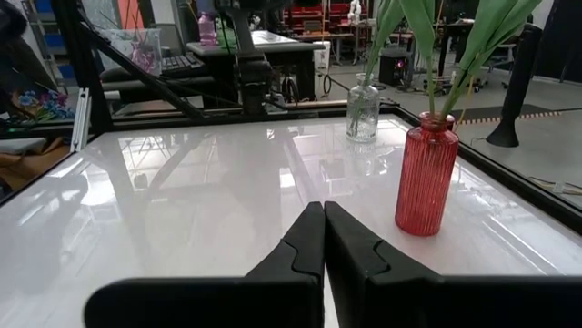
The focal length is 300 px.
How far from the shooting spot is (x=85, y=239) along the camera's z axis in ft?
1.141

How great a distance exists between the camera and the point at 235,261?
309 mm

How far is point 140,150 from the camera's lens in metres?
0.604

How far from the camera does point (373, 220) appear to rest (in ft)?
1.201

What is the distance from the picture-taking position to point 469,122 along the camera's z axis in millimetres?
3295

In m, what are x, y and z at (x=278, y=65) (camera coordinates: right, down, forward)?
(-0.066, -0.394, 1.182)

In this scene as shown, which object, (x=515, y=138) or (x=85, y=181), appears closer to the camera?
(x=85, y=181)

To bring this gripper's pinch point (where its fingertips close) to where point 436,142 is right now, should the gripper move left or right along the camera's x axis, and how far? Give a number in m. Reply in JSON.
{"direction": "right", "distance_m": 0.130}

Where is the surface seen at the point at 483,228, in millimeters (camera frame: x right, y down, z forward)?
(223, 77, 345)

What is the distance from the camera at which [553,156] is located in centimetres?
245.6

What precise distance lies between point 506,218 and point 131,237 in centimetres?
45.8

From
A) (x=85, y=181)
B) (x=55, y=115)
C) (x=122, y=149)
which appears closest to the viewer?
(x=85, y=181)

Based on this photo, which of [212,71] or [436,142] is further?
[212,71]

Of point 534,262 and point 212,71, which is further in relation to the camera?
point 212,71

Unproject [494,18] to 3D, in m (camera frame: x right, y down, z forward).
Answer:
(0.162, -0.117, 0.236)

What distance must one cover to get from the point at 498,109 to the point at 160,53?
386.8cm

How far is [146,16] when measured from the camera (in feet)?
13.560

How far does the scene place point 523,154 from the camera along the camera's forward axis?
2.527m

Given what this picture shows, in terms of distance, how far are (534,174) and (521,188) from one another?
2.352m

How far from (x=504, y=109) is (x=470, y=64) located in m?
3.048

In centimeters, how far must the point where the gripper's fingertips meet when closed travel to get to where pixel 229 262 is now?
22.9

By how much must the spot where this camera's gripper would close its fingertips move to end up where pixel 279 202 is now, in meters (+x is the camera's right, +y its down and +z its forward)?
(-0.032, 0.036, 0.300)

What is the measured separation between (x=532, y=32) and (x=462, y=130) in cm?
103.5

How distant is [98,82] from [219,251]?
0.578 m

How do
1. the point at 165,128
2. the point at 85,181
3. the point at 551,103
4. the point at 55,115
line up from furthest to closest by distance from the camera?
the point at 551,103
the point at 55,115
the point at 165,128
the point at 85,181

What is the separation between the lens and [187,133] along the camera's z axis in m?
0.692

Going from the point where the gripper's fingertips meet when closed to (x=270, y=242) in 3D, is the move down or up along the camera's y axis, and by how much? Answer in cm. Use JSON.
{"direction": "down", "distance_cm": 7.2}
